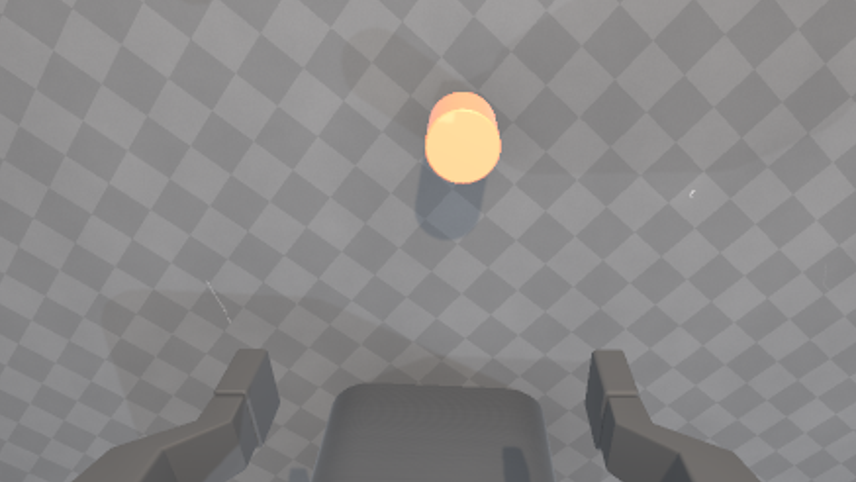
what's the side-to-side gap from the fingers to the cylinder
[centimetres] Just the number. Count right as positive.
0.7
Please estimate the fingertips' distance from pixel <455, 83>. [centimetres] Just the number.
11.1
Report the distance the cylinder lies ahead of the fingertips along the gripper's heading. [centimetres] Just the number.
7.4
